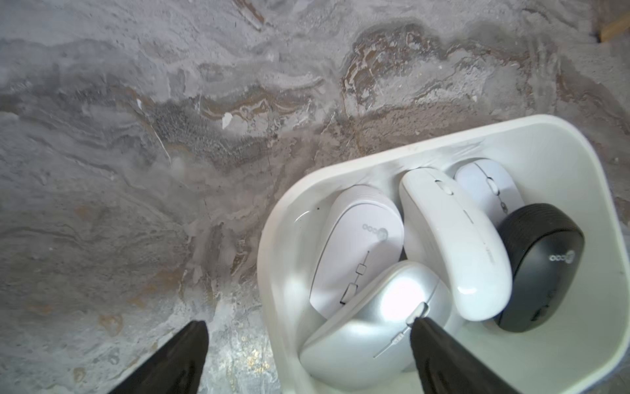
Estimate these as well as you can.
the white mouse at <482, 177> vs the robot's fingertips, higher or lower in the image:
higher
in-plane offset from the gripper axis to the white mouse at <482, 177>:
right by 145 mm, up by 22 mm
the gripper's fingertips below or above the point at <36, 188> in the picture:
below
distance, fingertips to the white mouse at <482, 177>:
185 mm
